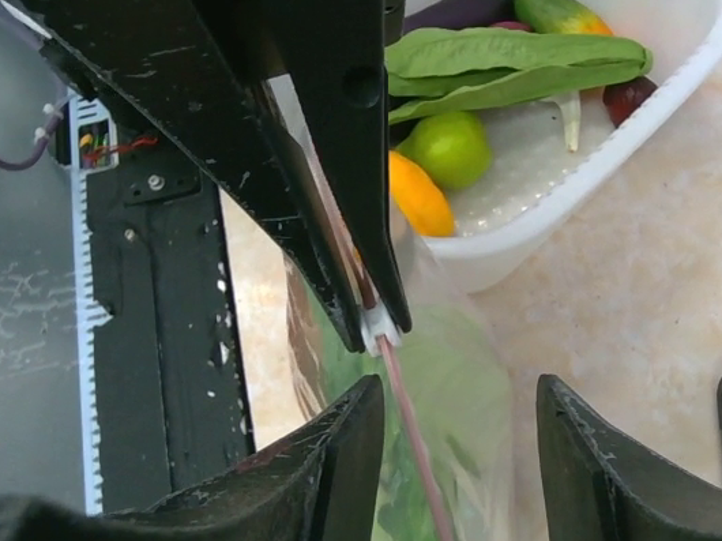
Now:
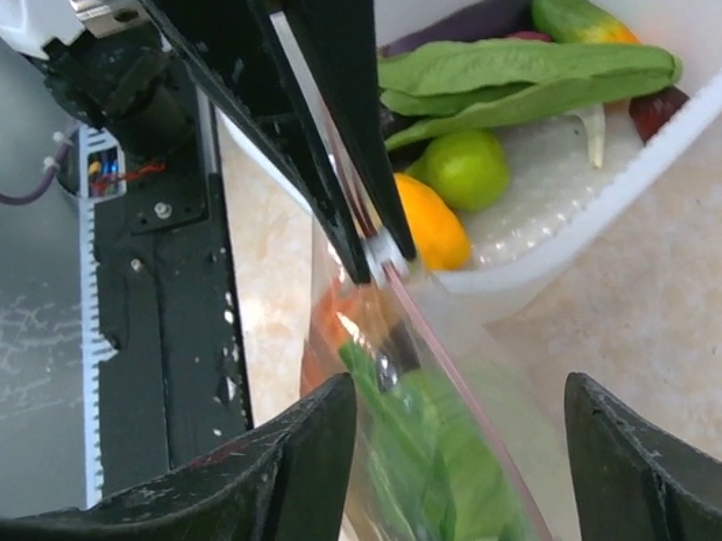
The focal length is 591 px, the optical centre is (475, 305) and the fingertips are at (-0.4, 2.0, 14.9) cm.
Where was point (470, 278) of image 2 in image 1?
[453, 245]
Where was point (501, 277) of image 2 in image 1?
[481, 247]
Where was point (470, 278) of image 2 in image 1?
[453, 245]
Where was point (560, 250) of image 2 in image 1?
[536, 226]
